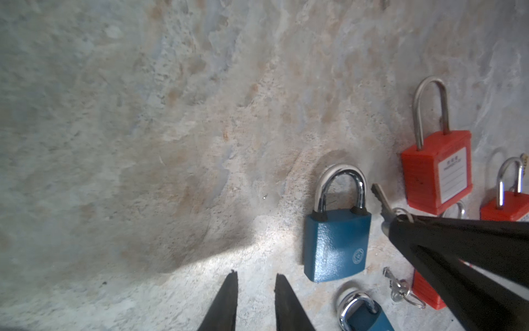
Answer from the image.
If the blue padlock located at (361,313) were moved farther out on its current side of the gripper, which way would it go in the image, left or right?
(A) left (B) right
(B) right
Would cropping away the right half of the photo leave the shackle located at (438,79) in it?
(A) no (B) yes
(A) no
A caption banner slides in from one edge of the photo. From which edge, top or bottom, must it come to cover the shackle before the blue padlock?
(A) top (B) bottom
(A) top
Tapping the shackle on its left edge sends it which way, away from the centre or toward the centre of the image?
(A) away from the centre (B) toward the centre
(A) away from the centre
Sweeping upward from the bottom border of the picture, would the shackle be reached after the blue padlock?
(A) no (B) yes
(B) yes
